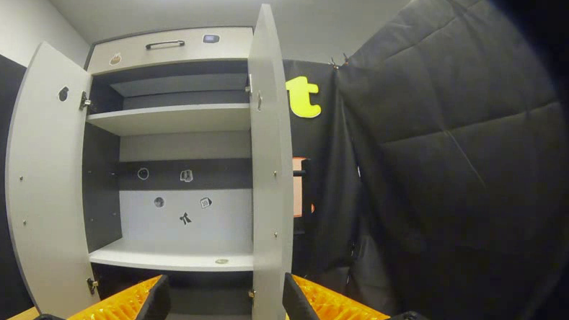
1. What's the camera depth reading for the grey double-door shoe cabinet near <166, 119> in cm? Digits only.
59.1
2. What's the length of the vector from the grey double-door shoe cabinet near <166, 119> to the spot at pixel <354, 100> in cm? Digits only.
91.7
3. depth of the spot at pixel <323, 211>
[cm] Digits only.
117.3
